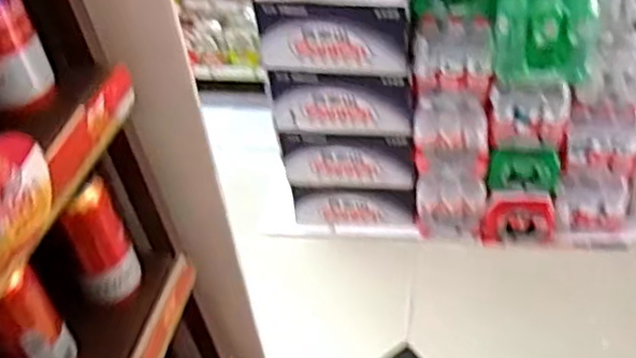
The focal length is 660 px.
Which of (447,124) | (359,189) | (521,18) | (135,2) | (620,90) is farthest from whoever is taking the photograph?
(359,189)

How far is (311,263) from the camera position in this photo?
193.3cm

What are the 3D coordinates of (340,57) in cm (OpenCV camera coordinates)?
(5.4, -27.9, 149.7)

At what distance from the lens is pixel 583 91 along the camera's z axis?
4.848 feet

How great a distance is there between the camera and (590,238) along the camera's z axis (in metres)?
1.759

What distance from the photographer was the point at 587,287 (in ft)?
5.601

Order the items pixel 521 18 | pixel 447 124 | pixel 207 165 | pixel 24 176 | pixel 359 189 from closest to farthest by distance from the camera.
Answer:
pixel 24 176 < pixel 207 165 < pixel 521 18 < pixel 447 124 < pixel 359 189

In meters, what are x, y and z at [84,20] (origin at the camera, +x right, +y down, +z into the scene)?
(-0.217, -0.151, 0.646)

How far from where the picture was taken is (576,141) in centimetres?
158.0

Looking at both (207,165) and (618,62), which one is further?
(618,62)

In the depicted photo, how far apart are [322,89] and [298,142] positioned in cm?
17.9

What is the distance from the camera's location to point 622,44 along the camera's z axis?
1386mm

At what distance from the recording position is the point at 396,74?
1513 millimetres

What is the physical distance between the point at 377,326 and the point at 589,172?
670 millimetres

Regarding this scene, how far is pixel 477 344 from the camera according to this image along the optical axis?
161.7cm

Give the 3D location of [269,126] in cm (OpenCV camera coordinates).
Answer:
(-13.4, -15.6, 194.1)

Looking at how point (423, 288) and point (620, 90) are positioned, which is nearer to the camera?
point (620, 90)

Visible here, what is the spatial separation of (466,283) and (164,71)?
134.4 cm

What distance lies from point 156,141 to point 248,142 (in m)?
1.168

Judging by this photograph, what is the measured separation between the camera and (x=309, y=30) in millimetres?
1482

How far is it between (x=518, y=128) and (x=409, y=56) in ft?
1.086

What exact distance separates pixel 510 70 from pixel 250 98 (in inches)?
47.12

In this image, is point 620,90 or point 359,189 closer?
point 620,90
